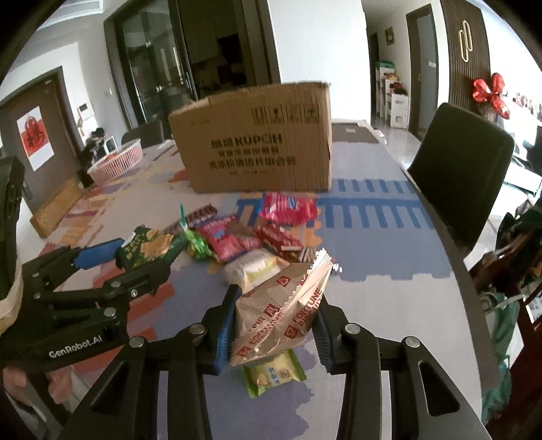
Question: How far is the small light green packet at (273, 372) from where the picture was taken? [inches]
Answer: 5 in

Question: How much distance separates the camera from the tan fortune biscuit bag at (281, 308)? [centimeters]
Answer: 9 cm

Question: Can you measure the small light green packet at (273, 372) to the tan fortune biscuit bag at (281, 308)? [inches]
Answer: 3 in

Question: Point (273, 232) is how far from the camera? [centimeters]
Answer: 22 cm

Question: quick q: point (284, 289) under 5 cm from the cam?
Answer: no

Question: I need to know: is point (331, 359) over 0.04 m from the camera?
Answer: yes

